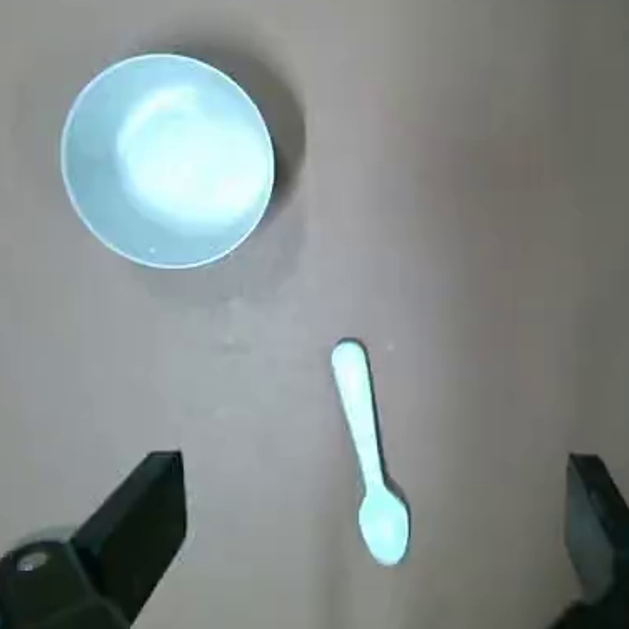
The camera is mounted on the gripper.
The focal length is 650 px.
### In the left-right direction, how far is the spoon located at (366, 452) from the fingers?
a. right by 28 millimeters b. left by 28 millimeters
b

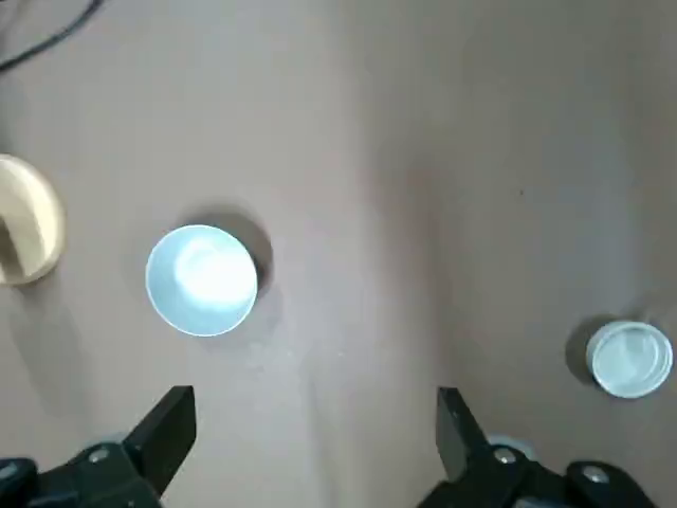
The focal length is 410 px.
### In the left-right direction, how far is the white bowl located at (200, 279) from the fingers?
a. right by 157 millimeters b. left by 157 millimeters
b

